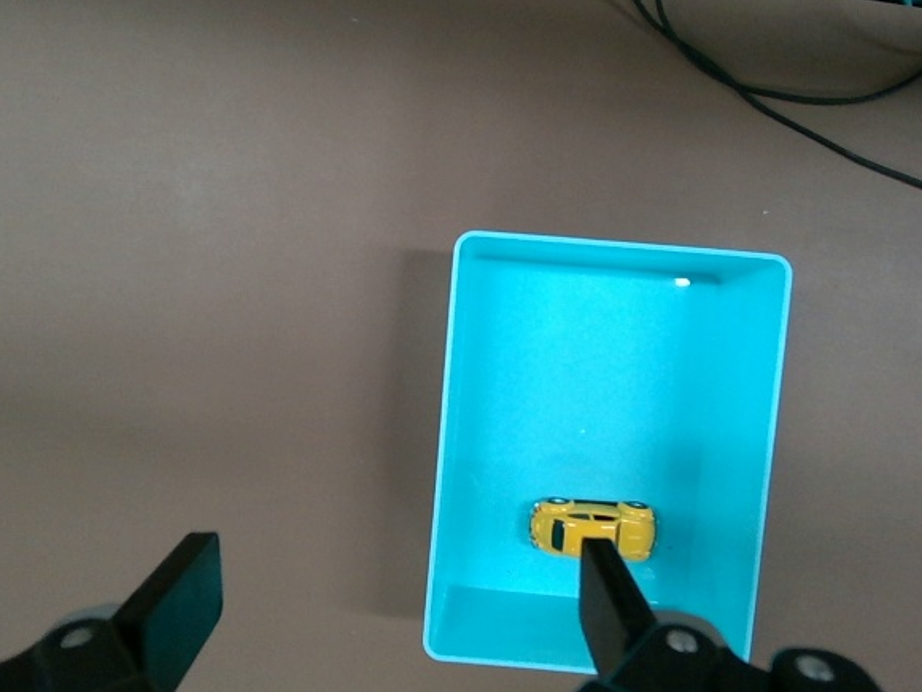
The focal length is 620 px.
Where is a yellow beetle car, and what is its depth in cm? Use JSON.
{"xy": [560, 522], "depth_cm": 51.9}
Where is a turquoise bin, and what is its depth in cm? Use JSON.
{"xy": [612, 368], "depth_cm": 53.5}
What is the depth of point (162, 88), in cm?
54.3
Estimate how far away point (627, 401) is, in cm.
53.5
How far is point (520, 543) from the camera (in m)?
0.547
